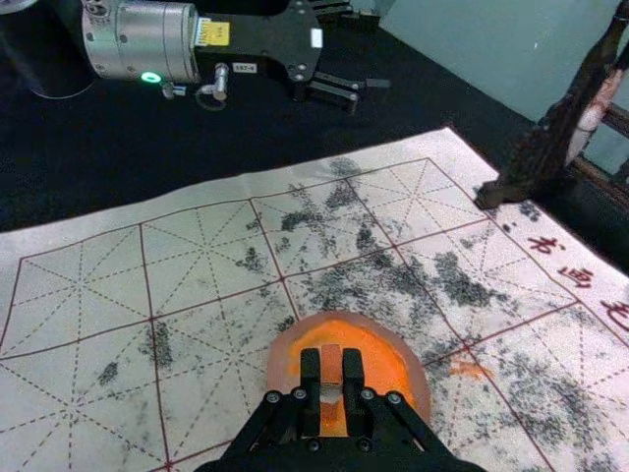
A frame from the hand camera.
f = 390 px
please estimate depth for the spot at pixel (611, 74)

Roughly 25.6cm.

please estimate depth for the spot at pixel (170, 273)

Roughly 30.3cm.

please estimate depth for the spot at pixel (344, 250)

Roughly 32.1cm.

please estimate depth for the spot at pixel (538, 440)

Roughly 21.9cm.

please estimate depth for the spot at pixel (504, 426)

Roughly 22.4cm.

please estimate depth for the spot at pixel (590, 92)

Roughly 27.6cm.

